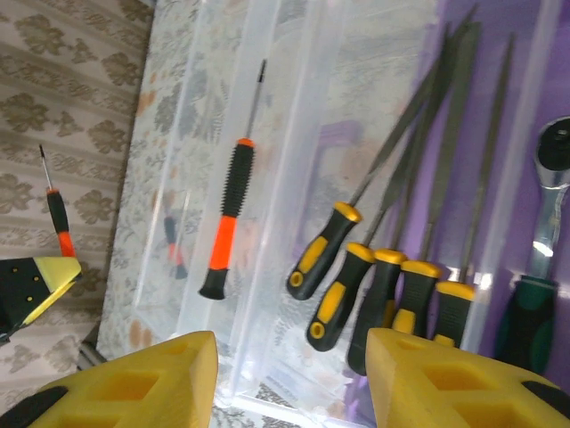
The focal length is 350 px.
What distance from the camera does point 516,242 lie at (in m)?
0.20

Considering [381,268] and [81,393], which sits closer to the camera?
[81,393]

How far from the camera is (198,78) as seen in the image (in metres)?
0.50

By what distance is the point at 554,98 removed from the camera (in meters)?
0.20

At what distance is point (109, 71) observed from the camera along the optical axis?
2.235 feet

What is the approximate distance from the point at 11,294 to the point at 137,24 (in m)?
0.64

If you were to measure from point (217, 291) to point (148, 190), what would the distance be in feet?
1.34

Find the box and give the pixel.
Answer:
(552, 53)

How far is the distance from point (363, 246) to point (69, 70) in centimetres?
69.2

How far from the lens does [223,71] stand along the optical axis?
456 millimetres

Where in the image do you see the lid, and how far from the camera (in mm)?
(294, 134), 163 mm

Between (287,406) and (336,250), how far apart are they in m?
0.19

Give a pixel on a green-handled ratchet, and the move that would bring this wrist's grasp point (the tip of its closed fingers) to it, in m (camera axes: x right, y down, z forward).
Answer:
(534, 304), offset (0.128, 0.012, 0.086)

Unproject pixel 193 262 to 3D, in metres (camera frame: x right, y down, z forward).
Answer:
(-0.118, 0.061, 0.436)

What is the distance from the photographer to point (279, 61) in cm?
37.9

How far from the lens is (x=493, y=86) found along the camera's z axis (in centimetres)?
15.3

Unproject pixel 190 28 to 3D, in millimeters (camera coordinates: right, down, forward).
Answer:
(-154, -292, 544)

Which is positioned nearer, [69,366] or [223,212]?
[223,212]

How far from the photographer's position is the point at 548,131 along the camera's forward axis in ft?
0.61

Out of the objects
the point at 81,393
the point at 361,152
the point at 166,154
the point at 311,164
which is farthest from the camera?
the point at 166,154
